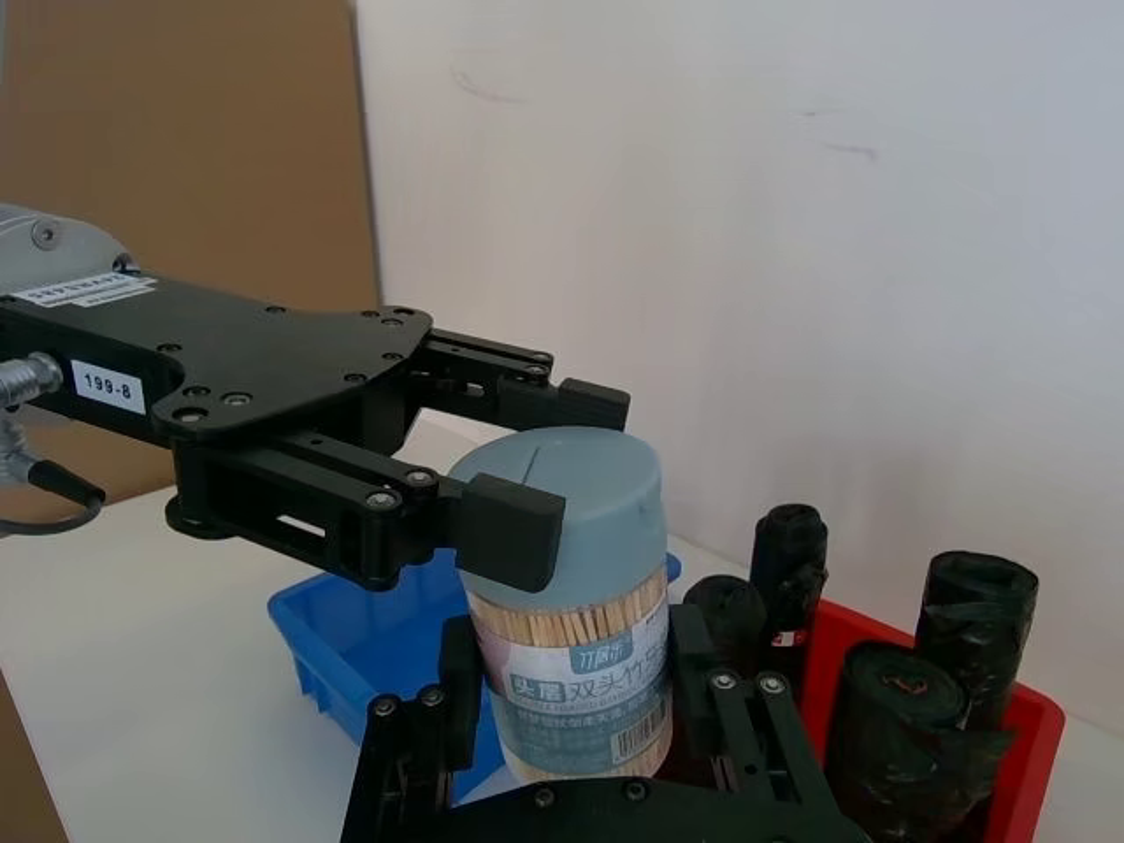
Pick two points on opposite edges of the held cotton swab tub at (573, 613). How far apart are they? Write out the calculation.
Real size ≈ 4.2 cm
Opposite edges: (470, 613), (668, 595)
Size in the image = √((668 − 470)² + (613 − 595)²) = 199 px
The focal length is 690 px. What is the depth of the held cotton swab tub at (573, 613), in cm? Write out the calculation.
Distance = focal length × real size / size in the image = 690 × 4.2 / 199 = 14.6 cm
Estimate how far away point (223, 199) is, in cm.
72.2
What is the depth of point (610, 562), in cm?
13.6
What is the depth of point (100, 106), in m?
0.623
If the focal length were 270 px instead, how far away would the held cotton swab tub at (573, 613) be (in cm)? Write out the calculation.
Distance = focal length × real size / size in the image = 270 × 4.2 / 199 = 5.7 cm
